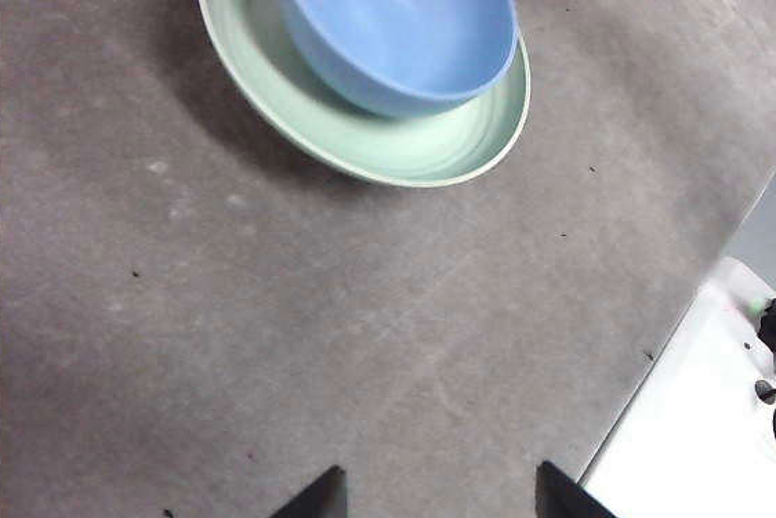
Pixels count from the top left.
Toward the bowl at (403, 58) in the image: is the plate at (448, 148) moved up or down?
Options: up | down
up
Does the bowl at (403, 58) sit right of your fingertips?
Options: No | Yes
No
